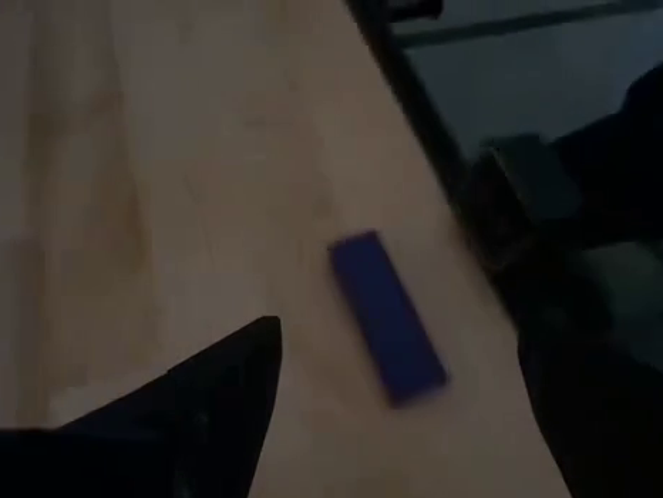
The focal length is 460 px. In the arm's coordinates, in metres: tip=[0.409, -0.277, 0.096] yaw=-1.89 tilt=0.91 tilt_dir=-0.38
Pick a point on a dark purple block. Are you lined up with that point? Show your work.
Dark purple block: pixel (411, 374)
Going straight down, the gripper lands at: (369, 424)
Gap right in the picture ~ 0.016 m
Gap up in the picture ~ 0.017 m
Picture right, in the arm's axes = (cos(yaw), sin(yaw)) = (cos(-1.89), sin(-1.89)) = (-0.314, -0.949)
Picture up, in the arm's axes = (-sin(yaw), cos(yaw)) = (0.949, -0.314)
Move = gap right * picture right + gap up * picture up = 0.016 * (-0.314, -0.949) + 0.017 * (0.949, -0.314) = (0.011, -0.021) m
Goal = tip + move = (0.409, -0.277) + (0.011, -0.021) = (0.420, -0.298) m
Length of the move = sqrt(0.011**2 + (-0.021)**2) = 0.024 m
Lined up (within 0.02 m)? 0.024 >= 0.02, so no
